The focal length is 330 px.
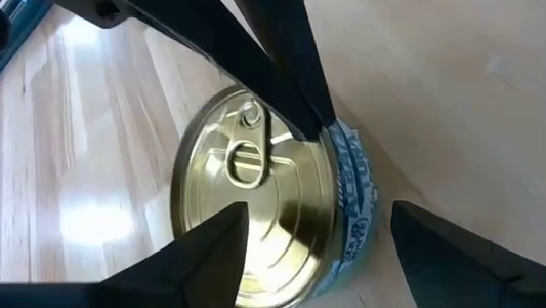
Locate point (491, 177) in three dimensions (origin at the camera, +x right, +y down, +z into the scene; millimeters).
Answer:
(79, 8, 114)

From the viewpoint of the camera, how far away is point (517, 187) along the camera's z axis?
0.109 meters

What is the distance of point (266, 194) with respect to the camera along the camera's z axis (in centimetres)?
11.9

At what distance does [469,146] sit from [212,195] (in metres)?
0.102

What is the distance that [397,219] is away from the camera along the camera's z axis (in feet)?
0.326

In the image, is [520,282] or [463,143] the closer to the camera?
[520,282]

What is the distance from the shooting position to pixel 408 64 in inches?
5.67

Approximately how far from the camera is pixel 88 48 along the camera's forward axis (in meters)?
0.331

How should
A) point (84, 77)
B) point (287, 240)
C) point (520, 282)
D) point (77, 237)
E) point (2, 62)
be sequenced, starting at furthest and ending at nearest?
point (2, 62)
point (84, 77)
point (77, 237)
point (287, 240)
point (520, 282)

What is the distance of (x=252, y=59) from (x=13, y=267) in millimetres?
315

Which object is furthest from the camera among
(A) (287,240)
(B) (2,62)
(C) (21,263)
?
(B) (2,62)

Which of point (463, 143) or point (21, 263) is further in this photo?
point (21, 263)

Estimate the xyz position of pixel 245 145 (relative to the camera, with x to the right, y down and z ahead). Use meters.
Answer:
(-0.010, -0.003, 0.127)

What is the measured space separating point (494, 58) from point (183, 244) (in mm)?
132

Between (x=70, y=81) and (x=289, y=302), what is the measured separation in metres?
0.323

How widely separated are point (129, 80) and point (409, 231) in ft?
0.816

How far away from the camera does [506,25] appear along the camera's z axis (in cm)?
12.6

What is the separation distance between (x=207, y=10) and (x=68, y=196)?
25.0cm

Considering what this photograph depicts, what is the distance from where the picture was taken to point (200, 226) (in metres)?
0.086

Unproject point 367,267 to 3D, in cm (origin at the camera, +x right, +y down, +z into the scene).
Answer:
(3.8, 4.5, 12.9)

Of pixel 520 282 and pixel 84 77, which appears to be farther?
pixel 84 77

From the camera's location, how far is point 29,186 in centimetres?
31.6

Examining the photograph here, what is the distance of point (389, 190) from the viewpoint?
0.436ft
